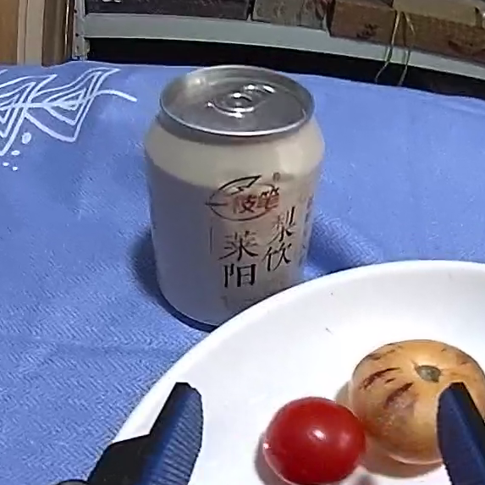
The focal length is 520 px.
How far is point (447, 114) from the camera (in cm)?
35.2
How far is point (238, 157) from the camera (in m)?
0.159
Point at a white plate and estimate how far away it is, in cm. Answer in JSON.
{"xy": [411, 274], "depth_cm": 19.6}
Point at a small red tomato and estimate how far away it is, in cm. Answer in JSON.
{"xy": [314, 442], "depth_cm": 14.4}
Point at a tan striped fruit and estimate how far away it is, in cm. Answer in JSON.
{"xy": [403, 395], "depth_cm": 15.0}
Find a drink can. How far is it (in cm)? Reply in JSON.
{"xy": [234, 192], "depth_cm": 16.2}
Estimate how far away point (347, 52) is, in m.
1.072
